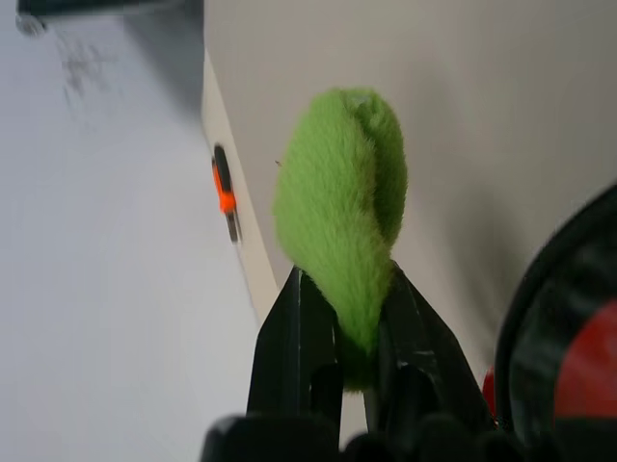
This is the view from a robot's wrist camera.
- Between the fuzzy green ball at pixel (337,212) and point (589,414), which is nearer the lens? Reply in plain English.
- That would be the fuzzy green ball at pixel (337,212).
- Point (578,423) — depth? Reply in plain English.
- Around 5.4 cm.
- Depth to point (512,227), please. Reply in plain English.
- I'd say 12.3 cm.
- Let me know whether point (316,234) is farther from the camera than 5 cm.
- Yes
